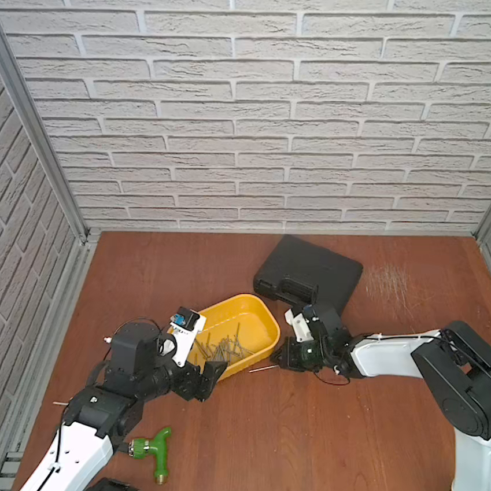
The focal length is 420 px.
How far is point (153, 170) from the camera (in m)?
1.10
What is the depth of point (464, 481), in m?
0.63
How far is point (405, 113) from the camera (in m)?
0.98
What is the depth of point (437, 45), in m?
0.86
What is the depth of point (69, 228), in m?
1.22
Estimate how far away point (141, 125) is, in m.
1.01
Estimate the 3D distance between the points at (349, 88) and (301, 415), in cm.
72.8
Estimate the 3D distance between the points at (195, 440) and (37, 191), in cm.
71.1
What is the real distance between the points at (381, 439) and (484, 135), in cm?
76.2
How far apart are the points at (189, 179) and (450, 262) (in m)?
0.76
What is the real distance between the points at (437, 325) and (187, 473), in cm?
67.6
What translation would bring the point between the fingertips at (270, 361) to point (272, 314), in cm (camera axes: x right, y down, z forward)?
0.4, -10.8, 0.6
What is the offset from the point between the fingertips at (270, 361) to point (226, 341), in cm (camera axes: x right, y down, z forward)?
-10.4, -4.1, 2.5
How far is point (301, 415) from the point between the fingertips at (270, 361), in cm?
13.8
